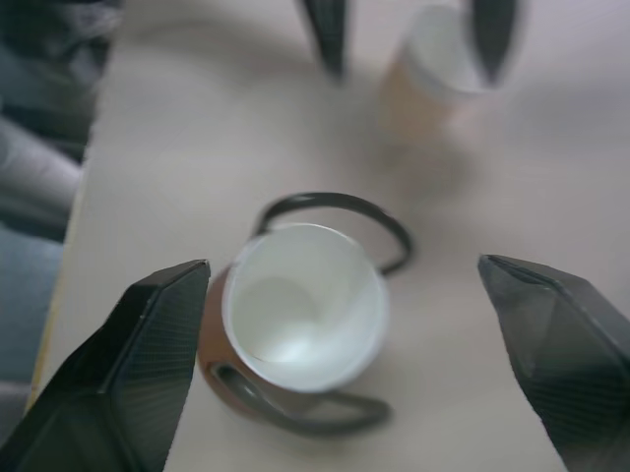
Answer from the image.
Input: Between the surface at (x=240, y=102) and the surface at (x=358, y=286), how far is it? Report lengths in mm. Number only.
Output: 184
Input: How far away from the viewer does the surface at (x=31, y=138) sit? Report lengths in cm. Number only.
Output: 41.5
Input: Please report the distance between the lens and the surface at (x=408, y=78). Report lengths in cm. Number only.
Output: 27.7
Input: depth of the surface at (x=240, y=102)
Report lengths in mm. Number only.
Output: 305
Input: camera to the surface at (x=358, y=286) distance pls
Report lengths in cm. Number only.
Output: 20.5
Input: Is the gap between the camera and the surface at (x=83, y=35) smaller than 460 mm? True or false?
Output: false
